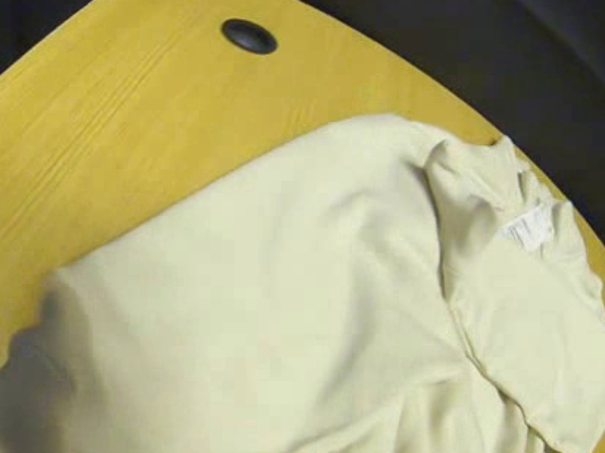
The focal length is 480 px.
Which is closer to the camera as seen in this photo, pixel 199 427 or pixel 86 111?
pixel 199 427

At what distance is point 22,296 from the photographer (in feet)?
0.681

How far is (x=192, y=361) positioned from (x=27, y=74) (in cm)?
25.1

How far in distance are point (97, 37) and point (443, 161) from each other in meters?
0.289

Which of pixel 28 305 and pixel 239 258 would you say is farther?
pixel 239 258

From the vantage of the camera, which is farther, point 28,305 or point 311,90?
point 311,90

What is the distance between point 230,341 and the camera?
0.814 feet

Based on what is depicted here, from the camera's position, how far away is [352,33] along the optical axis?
529mm

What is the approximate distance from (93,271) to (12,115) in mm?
139

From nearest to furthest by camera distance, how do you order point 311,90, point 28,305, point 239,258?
point 28,305
point 239,258
point 311,90

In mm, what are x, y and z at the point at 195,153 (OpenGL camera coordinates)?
(-70, 56, -313)

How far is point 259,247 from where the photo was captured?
0.290 metres

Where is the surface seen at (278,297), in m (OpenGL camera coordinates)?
(-0.013, -0.047, -0.278)

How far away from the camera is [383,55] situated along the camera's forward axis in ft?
1.743

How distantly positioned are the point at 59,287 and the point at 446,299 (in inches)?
10.06

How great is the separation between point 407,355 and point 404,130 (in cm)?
21.5

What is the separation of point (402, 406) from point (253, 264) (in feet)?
0.460

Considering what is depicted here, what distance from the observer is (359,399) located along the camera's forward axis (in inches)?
10.43

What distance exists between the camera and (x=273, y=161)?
13.00 inches

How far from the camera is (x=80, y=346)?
0.657 feet

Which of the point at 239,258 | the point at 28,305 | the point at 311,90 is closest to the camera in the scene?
the point at 28,305

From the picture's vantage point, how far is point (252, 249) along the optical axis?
0.287 metres

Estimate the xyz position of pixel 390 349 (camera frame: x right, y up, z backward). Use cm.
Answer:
(6.1, -8.2, -28.9)
